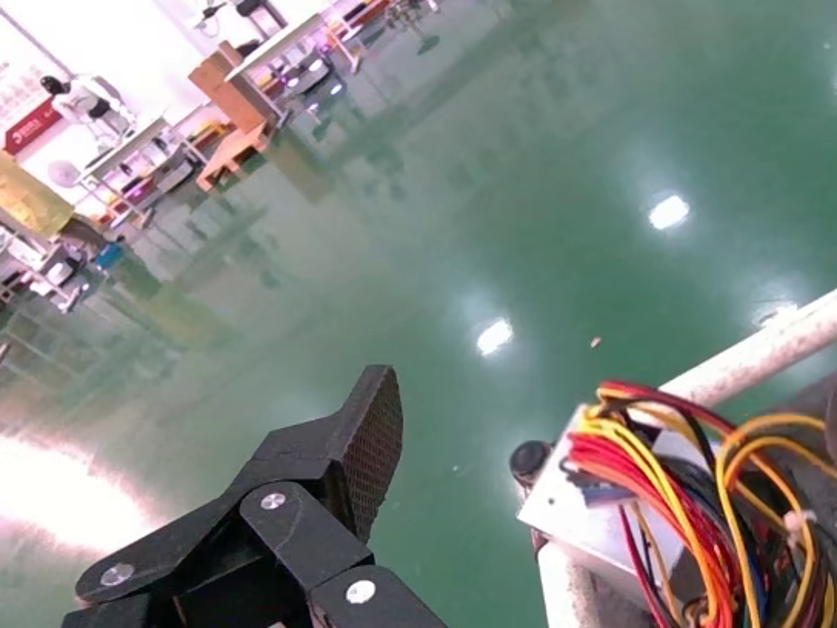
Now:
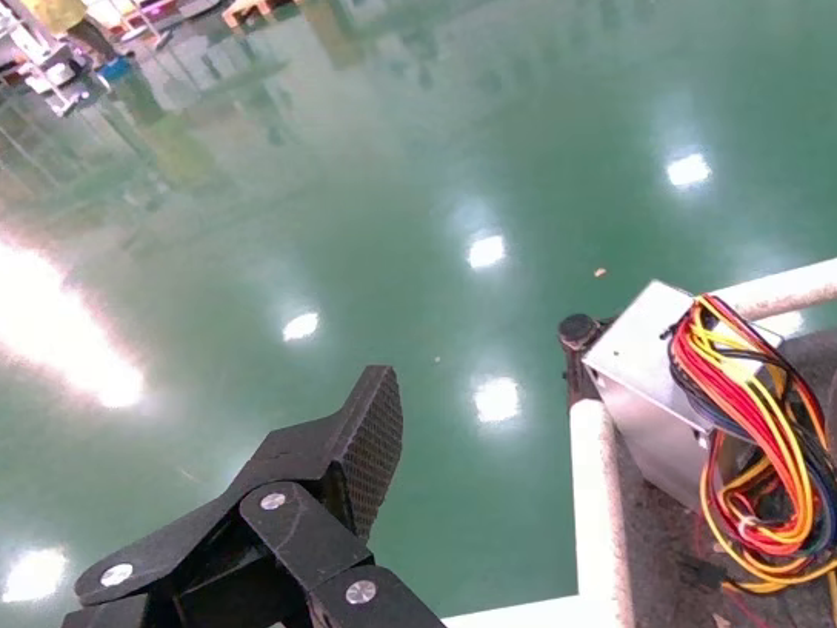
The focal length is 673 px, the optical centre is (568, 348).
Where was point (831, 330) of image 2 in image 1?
[812, 386]
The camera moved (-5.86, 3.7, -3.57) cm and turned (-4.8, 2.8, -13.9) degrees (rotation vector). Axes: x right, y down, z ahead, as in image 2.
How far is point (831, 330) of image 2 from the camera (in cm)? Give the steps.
Same point in image 1: (812, 386)
Lens distortion: small
With the camera's turn undone = (812, 386) rotated by (4.8, -2.8, 13.9) degrees = (766, 382)
Parallax in x = 766 - 831 = -65 px
Pixels from centre = 766 - 568 = 198 px
Depth = (focal length × move right - pixels from centre × move ahead) / parallax = (673 × (-5.86) - 198 × (-3.57)) / (-65) = (-3943.78 - (-706.86)) / (-65) = -3236.92 / (-65) = 49.8 cm
